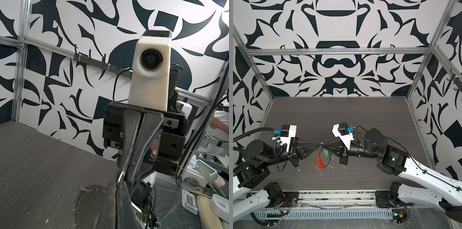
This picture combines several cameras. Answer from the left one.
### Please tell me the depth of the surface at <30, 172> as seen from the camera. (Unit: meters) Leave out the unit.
0.562

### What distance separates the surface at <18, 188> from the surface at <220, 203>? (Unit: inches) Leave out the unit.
31.1

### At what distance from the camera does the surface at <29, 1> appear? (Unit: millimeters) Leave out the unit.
703

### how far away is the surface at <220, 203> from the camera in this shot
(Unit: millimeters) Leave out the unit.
593

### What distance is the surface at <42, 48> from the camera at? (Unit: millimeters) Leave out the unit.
759

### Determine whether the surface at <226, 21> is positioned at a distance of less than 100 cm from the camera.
Yes.

